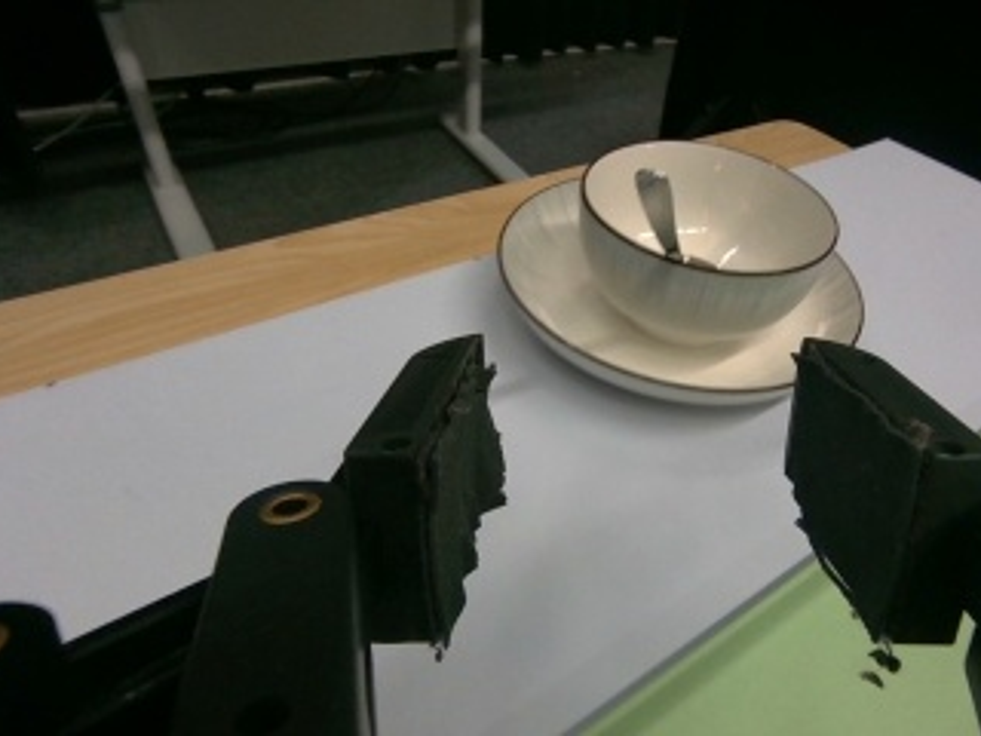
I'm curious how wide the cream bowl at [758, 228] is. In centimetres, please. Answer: 10.8 centimetres
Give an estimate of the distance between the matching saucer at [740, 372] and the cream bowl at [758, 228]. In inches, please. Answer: 3.0 inches
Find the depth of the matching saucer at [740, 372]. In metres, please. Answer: 0.306 metres
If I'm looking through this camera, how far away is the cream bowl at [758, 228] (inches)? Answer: 12.9 inches
